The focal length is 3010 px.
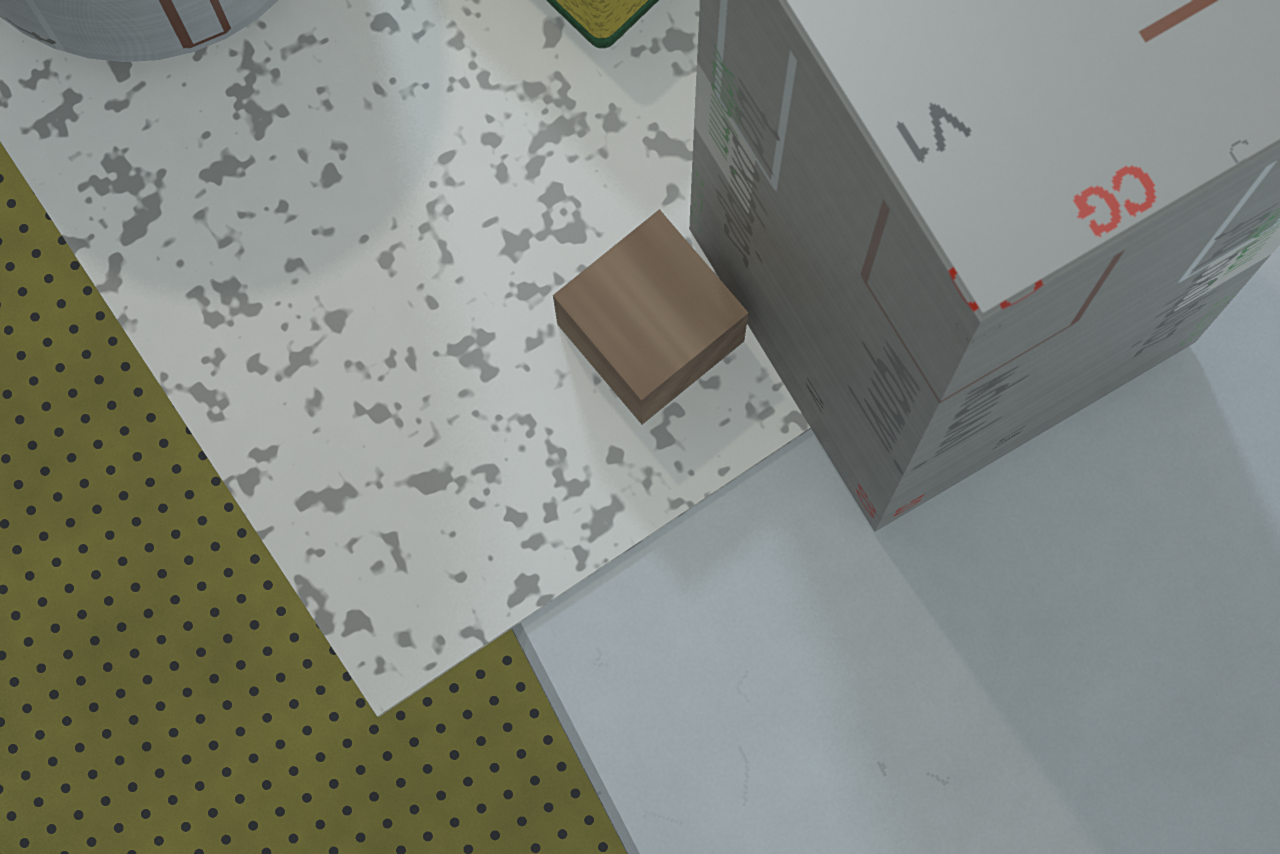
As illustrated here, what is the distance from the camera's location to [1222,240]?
46.6 cm

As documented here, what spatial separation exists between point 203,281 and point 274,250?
0.015 m

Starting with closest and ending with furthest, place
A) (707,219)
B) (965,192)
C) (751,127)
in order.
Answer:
(965,192) → (751,127) → (707,219)

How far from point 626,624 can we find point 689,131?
10.1 cm

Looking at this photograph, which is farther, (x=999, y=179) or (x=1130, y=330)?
(x=1130, y=330)

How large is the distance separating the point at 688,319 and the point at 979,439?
0.066 m

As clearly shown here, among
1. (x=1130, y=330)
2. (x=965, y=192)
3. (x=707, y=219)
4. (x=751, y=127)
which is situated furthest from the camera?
(x=707, y=219)

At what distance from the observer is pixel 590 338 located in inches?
22.56

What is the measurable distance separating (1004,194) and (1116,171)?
0.050 feet

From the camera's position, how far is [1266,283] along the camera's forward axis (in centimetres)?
60.4

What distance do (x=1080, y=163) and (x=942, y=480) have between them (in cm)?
17.5

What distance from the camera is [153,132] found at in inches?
23.95

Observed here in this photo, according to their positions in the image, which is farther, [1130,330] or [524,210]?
[524,210]

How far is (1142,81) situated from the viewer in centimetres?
40.5

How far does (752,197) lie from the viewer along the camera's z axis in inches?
20.20

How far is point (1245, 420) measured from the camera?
0.599 metres

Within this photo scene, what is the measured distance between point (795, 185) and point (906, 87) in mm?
67

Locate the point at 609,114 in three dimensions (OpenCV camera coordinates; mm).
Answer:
(-6, -63, 609)

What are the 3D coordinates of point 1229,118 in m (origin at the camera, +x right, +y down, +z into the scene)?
(0.079, -0.041, 0.404)

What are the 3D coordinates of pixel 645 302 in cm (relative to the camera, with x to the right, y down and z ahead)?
(0.1, -2.4, 57.4)

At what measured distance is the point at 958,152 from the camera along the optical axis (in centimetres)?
40.3

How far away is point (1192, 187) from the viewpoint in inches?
15.83
